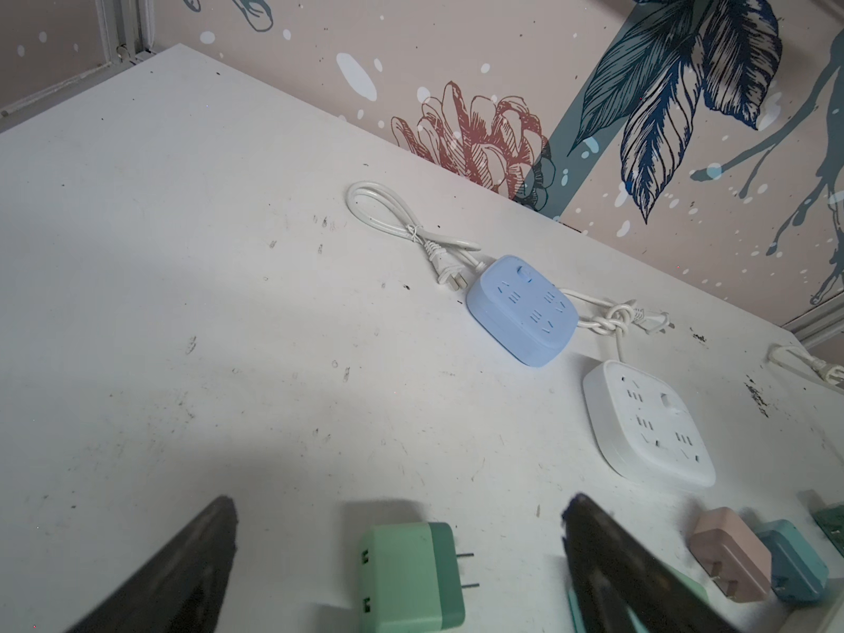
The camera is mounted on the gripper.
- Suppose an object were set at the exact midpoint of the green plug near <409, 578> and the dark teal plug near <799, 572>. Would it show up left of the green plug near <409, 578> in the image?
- no
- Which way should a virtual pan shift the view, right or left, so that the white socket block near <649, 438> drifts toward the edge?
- left
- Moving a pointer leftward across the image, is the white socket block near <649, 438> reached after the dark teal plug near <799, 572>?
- yes
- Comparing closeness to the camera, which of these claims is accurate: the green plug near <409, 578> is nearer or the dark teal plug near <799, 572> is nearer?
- the green plug is nearer
